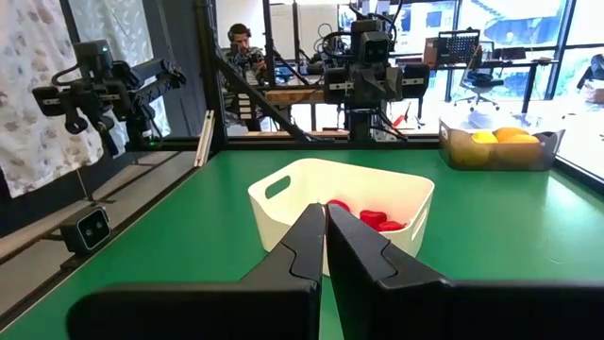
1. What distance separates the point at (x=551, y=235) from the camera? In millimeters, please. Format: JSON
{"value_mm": 389}
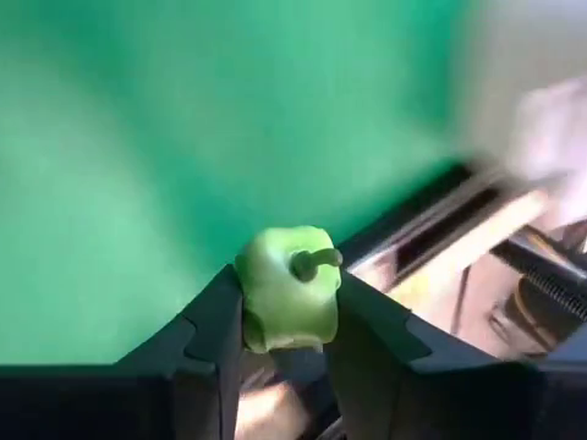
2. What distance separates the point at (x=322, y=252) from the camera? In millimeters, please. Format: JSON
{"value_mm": 87}
